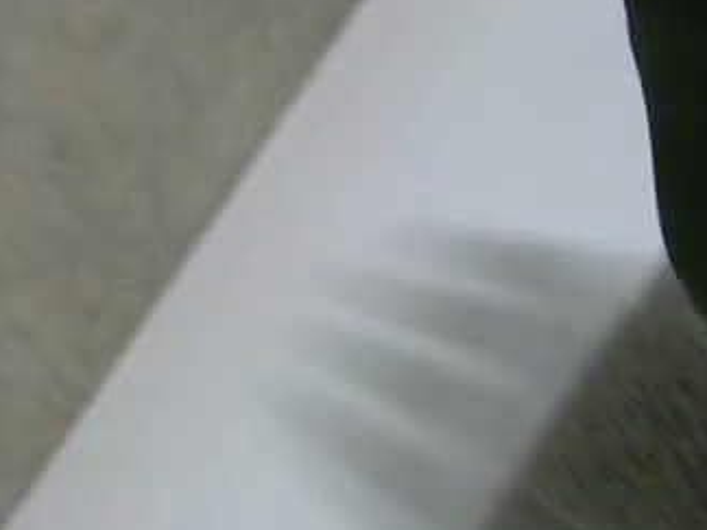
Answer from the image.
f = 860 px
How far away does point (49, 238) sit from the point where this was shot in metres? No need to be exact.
0.50 metres
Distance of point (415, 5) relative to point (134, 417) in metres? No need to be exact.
0.28 metres
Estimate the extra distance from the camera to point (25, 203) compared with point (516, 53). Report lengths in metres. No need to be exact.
0.11 metres
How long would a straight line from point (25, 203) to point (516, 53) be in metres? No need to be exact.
0.29 metres
